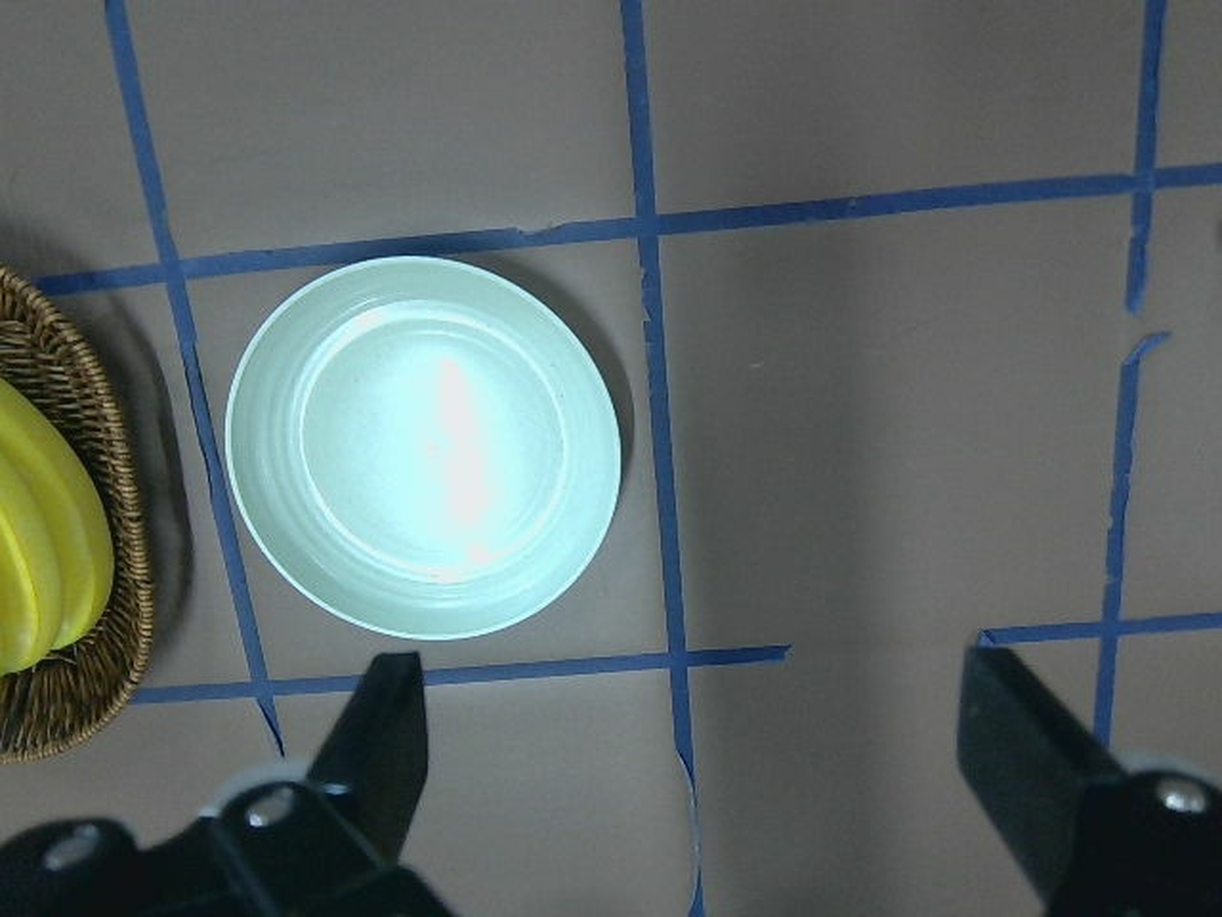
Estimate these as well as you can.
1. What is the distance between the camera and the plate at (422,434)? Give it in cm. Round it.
46
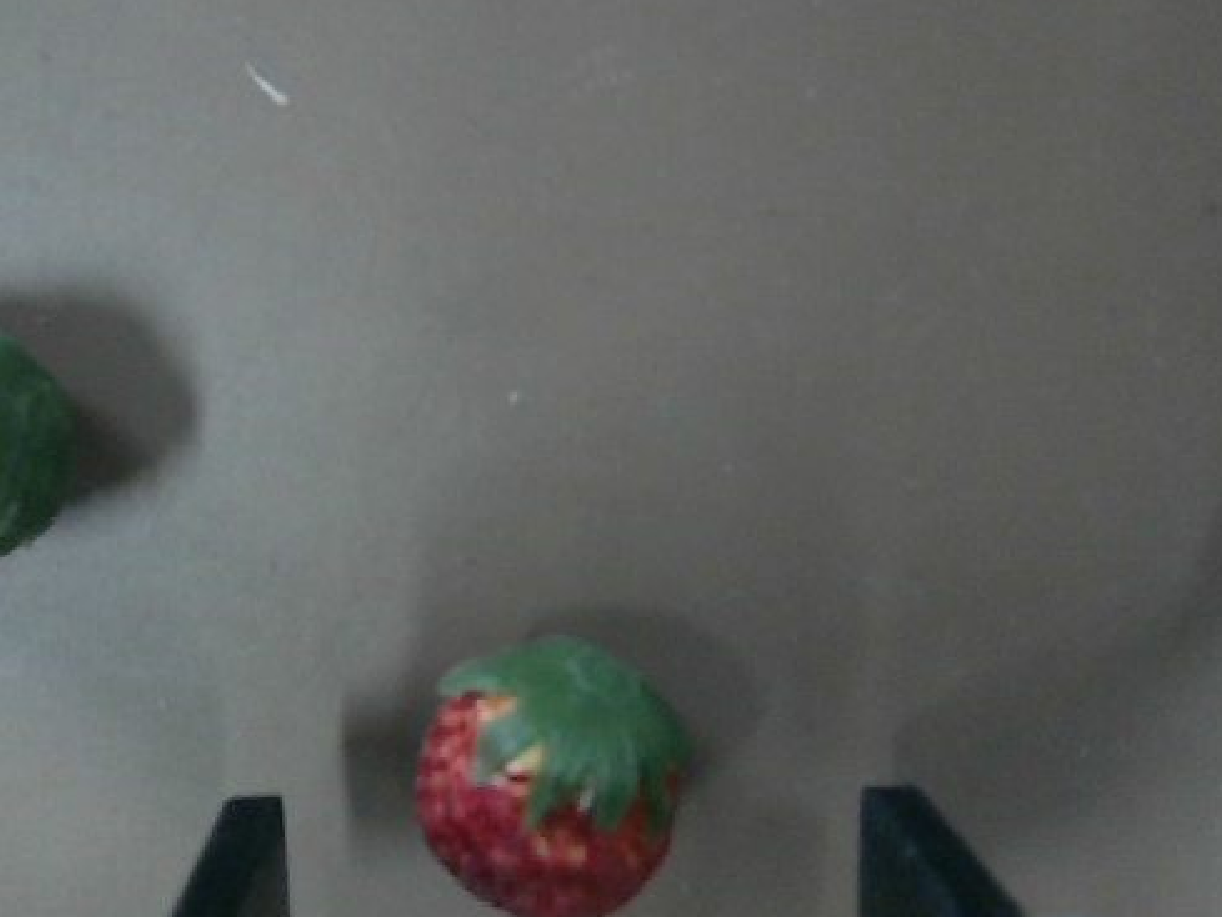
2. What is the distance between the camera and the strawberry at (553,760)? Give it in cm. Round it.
13
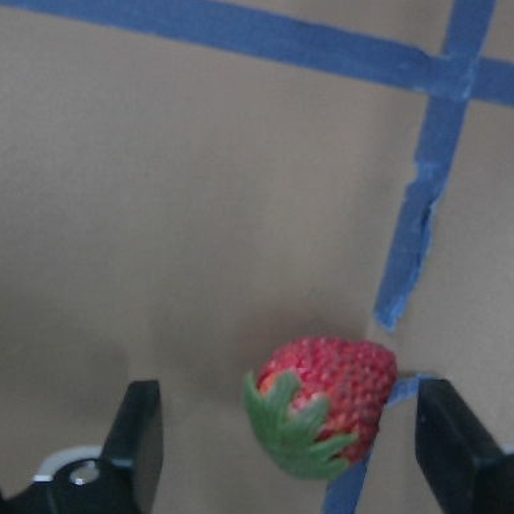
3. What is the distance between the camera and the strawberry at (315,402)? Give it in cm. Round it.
14
